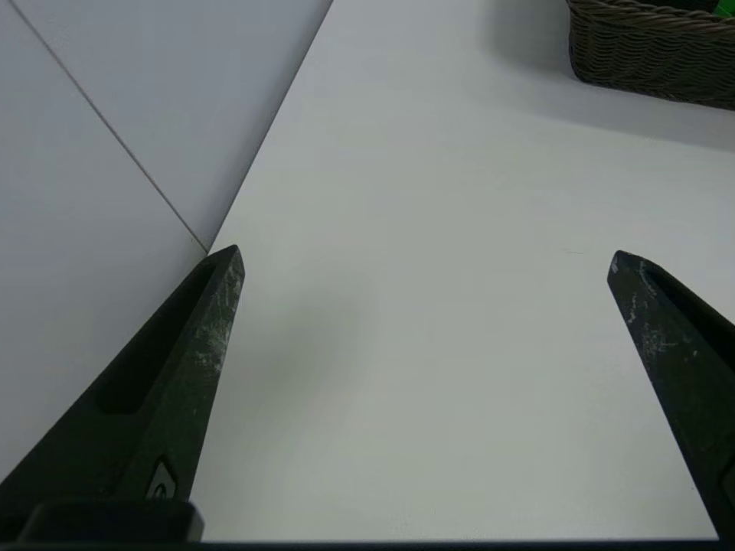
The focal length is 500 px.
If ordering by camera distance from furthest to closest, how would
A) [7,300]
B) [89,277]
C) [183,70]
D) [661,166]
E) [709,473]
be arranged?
[661,166] → [183,70] → [89,277] → [7,300] → [709,473]

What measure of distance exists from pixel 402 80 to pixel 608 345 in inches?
11.47

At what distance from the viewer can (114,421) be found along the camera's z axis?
0.241 ft

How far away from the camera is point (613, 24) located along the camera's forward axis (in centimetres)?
34.7

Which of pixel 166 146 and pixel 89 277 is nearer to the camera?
pixel 89 277

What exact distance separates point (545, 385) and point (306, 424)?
0.16 m

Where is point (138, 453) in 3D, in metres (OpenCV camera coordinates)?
(-0.032, 0.025, 0.070)

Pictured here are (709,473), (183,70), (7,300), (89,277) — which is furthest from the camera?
(183,70)

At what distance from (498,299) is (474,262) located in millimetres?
34

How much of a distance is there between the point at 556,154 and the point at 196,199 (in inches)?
11.56

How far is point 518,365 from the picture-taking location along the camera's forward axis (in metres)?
0.33

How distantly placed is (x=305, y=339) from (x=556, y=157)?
0.834 ft

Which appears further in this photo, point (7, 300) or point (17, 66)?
point (7, 300)

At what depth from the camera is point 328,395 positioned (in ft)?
1.10

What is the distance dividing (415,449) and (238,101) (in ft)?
1.00

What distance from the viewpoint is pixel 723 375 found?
7.9 centimetres

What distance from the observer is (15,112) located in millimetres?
229

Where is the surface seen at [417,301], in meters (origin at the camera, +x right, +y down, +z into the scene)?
(0.037, 0.019, 0.359)

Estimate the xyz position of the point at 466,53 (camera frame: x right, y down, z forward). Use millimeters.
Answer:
(95, -211, 465)

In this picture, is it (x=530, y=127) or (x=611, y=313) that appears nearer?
(x=611, y=313)

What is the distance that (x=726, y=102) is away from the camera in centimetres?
40.7

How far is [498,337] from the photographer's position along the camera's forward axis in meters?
0.34

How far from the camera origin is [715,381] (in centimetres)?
8.1
